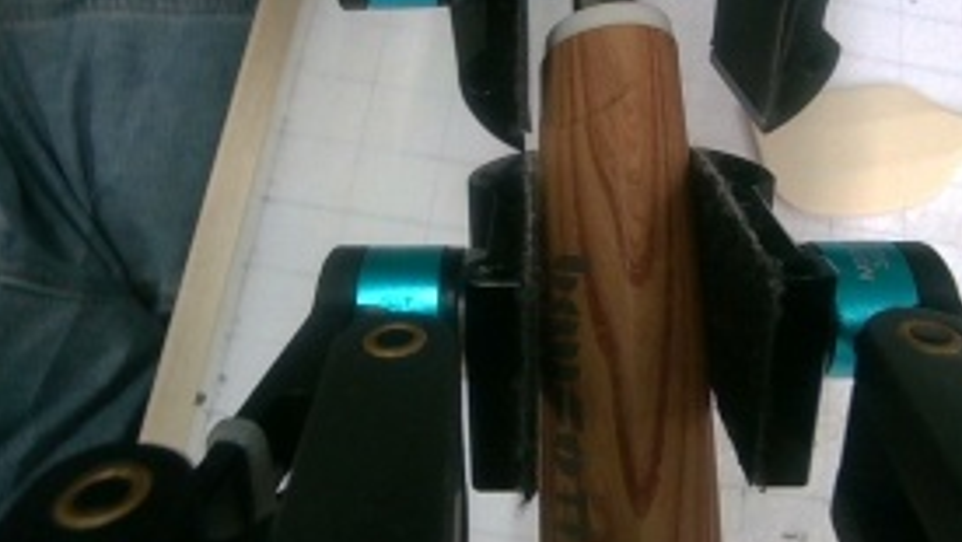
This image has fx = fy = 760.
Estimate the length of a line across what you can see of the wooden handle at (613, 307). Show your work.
Actual size ≈ 1.6 cm
Edges: (547, 310), (697, 304)
Size in pixels = √((697 - 547)² + (310 - 304)²) = 150 px
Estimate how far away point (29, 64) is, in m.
0.285
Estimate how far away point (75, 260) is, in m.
0.286
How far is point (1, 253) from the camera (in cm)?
25.9
